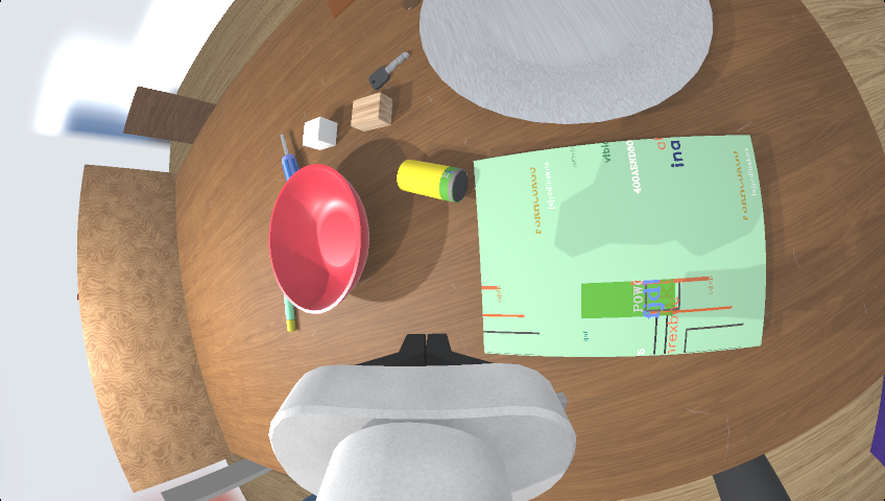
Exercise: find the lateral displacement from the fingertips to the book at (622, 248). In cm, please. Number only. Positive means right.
12.1

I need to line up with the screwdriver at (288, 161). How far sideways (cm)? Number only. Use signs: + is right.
-17.0

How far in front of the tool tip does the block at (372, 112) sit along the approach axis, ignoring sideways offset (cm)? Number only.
14.4

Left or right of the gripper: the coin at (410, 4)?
left

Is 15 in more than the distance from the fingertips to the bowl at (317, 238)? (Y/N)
Y.

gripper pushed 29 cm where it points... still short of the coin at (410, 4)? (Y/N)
N.

